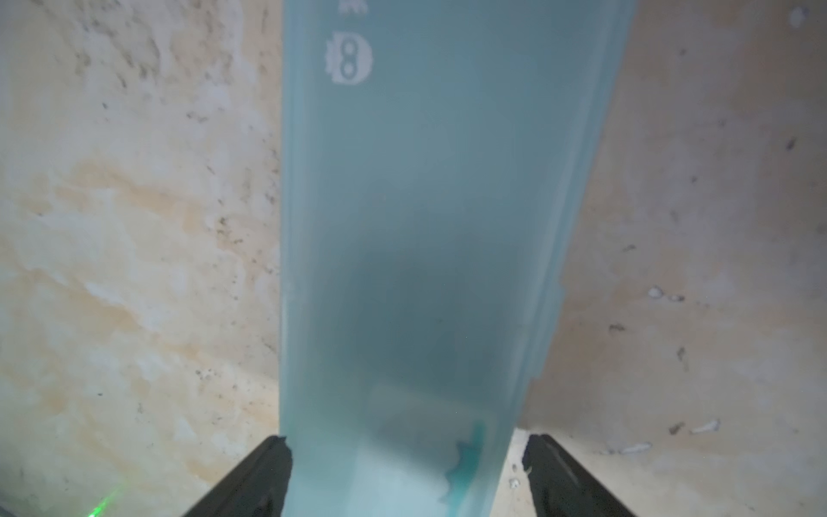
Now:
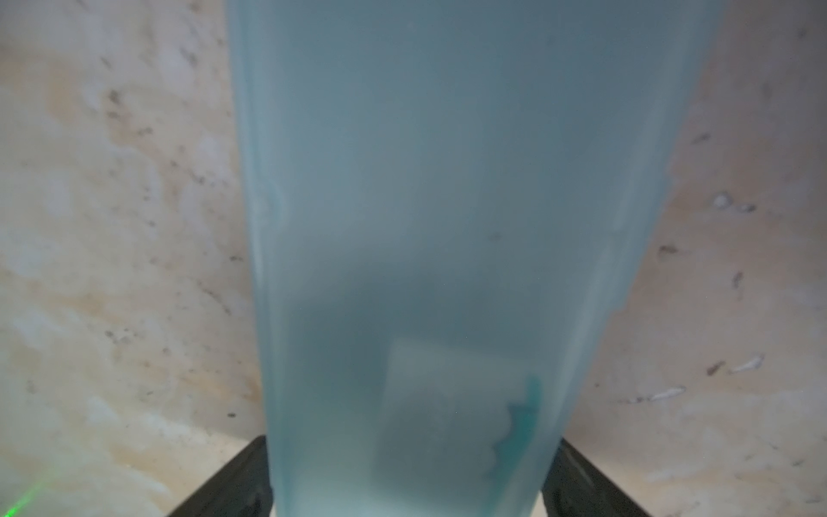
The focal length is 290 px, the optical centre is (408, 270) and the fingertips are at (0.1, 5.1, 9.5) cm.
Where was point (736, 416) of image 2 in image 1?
[705, 474]
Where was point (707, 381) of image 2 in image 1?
[671, 439]
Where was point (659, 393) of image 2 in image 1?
[629, 447]
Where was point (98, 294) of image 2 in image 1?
[195, 344]
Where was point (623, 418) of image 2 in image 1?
[599, 467]
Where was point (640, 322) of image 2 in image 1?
[602, 384]
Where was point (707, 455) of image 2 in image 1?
[684, 510]
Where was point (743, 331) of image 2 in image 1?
[696, 397]
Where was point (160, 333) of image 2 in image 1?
[232, 374]
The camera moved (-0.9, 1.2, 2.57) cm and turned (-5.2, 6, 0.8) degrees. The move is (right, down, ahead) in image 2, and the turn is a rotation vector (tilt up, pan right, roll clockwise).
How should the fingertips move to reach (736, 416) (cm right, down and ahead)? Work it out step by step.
Match in image 1: (705, 474)
Lens distortion: small
Corrected for the turn = (705, 474) rotated by (5.2, -6, -0.8) degrees = (638, 418)
Parallax in x = 638 − 736 = -98 px
Pixels from centre = 638 − 408 = 230 px
Depth = (focal length × move right − pixels from centre × move ahead) ÷ parallax = (290 × (-0.9) − 230 × 2.57) ÷ (-98) = (-261 − 591.1) ÷ (-98) = -852.1 ÷ (-98) = 8.7 cm
Right of the camera ≈ 9.9 cm
Down from the camera ≈ 4.1 cm
From the fingertips = (right, down, depth) − fingertips = (9.9, 4.1, 8.7) − (0.1, 5.1, 9.5) = (9.8, -1.0, -0.8) cm
Would closing now pinch that exact spot? no
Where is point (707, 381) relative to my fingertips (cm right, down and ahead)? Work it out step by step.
Match in image 1: (671, 439)
Lens distortion: small
Corrected for the turn = (671, 439) rotated by (5.2, -6, -0.8) degrees = (612, 391)
Parallax in x = 612 − 707 = -95 px
Pixels from centre = 612 − 408 = 204 px
Depth = (focal length × move right − pixels from centre × move ahead) ÷ parallax = (290 × (-0.9) − 204 × 2.57) ÷ (-95) = (-261 − 524.28) ÷ (-95) = -785.28 ÷ (-95) = 8.3 cm
Right of the camera ≈ 8.6 cm
Down from the camera ≈ 2.9 cm
From the fingertips = (right, down, depth) − fingertips = (8.6, 2.9, 8.3) − (0.1, 5.1, 9.5) = (8.5, -2.2, -1.2) cm
Would closing now pinch that exact spot? no
